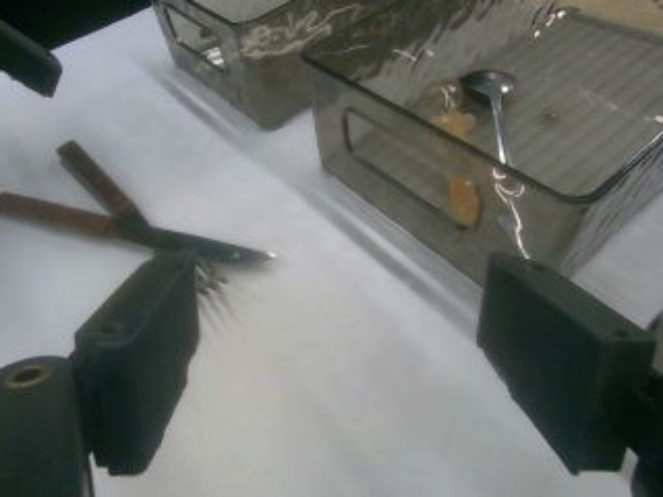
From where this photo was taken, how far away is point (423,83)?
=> 31.1 centimeters
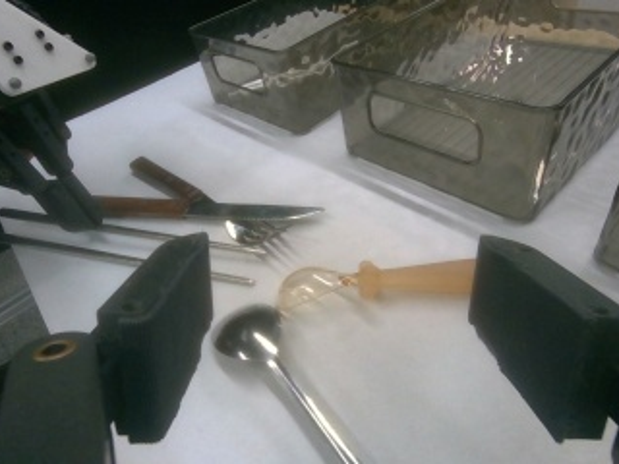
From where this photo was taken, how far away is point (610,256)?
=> 21.4 centimeters
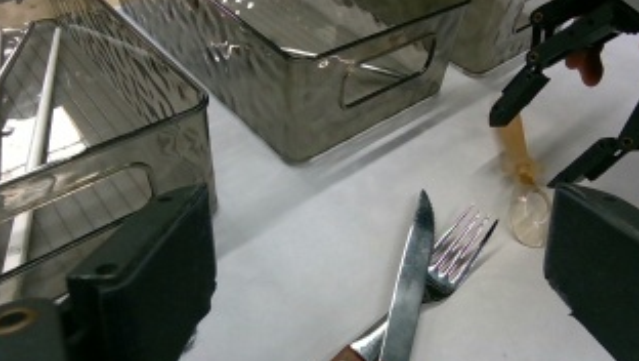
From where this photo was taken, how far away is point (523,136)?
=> 29.8 centimeters
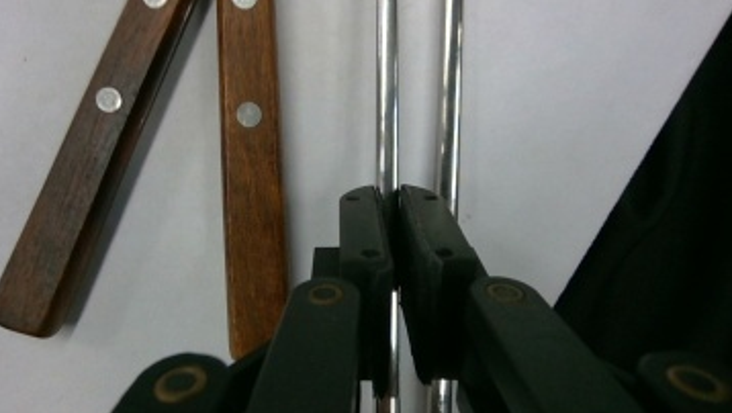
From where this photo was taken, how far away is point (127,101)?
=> 10.4 centimeters
